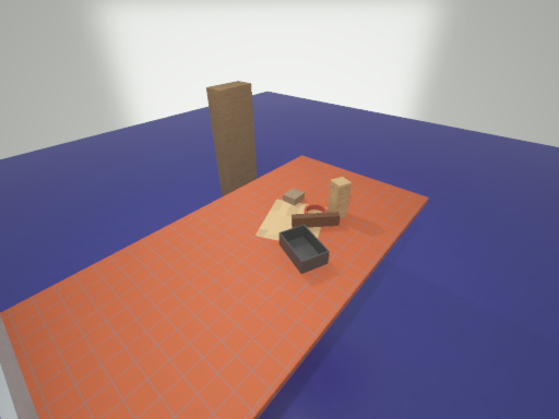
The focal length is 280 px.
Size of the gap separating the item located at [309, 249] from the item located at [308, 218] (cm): 4.9
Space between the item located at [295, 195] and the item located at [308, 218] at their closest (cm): 12.9
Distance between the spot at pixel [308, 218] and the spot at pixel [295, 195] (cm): 18.9
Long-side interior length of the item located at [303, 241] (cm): 15.3
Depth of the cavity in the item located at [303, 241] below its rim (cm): 5.3
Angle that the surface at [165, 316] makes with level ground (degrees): 0
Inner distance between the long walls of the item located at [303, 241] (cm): 9.6
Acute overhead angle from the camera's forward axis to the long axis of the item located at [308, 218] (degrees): 86
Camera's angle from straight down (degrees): 55
